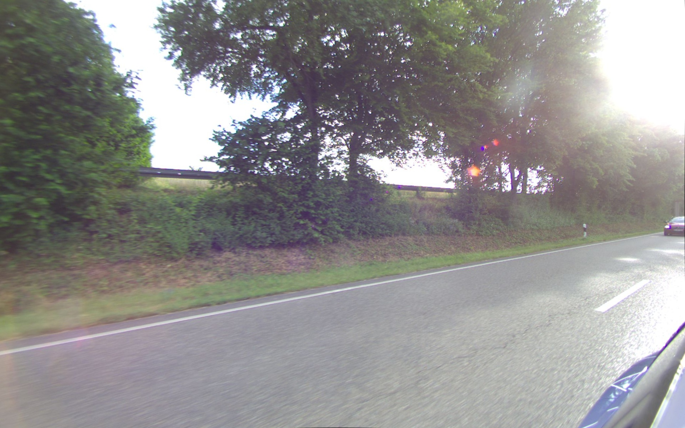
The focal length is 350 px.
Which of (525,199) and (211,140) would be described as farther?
(525,199)

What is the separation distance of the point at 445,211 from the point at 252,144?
39.4 feet

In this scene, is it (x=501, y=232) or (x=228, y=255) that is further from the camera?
(x=501, y=232)

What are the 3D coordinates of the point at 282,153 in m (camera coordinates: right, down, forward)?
(-1.74, -1.73, 11.16)

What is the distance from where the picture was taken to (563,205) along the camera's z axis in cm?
3090

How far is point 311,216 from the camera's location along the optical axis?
12.5 m

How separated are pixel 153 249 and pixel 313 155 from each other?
557 centimetres

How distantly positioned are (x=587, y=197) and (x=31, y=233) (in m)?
38.0

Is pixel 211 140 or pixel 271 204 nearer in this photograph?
pixel 211 140

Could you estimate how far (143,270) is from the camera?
8234mm

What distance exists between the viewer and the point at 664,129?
39.3 m

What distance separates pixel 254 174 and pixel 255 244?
7.94 feet

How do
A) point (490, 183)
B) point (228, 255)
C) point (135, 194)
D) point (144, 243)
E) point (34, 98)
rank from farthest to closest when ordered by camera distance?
point (490, 183)
point (135, 194)
point (228, 255)
point (144, 243)
point (34, 98)

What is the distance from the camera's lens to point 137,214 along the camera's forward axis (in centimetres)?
953

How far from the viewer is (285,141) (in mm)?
11668

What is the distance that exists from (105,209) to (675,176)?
64886mm

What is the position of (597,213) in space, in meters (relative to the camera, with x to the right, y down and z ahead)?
(24.92, 0.31, 34.00)

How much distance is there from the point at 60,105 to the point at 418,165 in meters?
15.0

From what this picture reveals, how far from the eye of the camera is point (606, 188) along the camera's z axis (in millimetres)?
38569

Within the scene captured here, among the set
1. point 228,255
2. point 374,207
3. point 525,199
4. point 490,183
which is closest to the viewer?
point 228,255

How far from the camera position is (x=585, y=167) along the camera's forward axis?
29.5 m

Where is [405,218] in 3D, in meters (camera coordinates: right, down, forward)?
(3.05, 0.38, 16.05)

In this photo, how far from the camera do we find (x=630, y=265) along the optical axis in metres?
9.98
